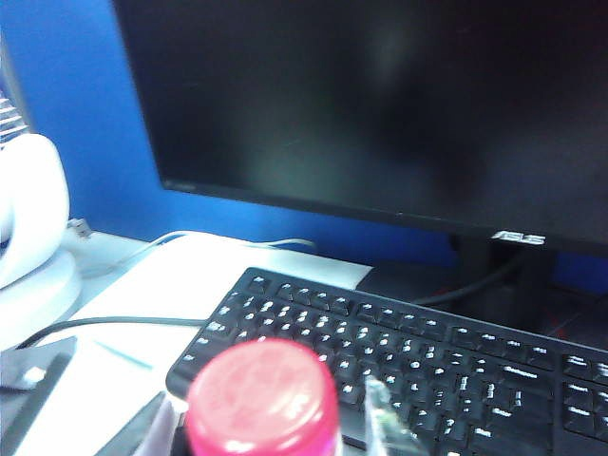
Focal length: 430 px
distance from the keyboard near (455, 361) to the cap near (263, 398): 29.1 cm
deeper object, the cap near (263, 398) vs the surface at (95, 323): the surface at (95, 323)
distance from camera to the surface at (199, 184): 38.6 cm
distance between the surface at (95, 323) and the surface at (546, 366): 41.1 cm
